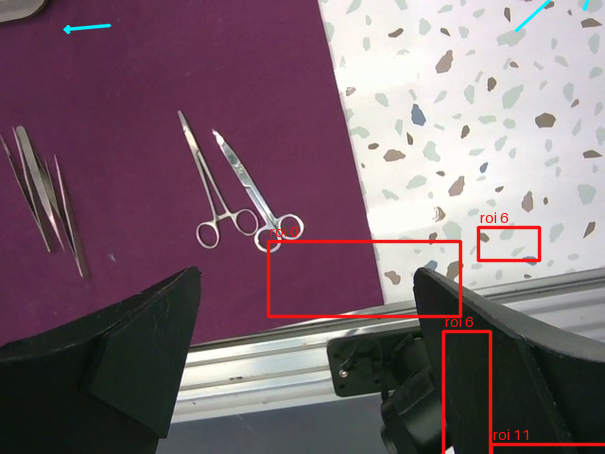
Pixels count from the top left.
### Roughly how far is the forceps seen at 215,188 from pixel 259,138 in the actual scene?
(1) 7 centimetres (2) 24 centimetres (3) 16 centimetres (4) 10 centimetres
(1)

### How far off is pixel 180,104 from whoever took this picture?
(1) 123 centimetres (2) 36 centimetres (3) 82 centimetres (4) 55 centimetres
(2)

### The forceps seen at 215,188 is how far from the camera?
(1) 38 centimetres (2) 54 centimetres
(1)

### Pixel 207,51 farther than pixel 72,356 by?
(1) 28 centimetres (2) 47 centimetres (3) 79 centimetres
(1)

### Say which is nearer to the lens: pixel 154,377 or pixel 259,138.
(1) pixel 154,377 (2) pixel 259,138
(1)

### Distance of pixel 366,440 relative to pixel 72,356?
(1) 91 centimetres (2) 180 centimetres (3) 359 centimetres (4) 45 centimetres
(4)

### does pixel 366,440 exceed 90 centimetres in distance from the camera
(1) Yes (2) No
(2)

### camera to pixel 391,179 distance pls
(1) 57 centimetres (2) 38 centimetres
(2)

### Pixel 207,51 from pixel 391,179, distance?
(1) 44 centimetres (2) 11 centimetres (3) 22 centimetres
(3)

